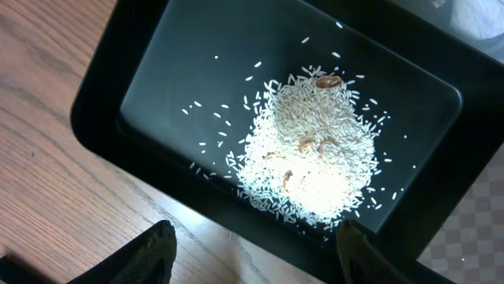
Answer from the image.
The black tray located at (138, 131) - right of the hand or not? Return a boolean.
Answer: False
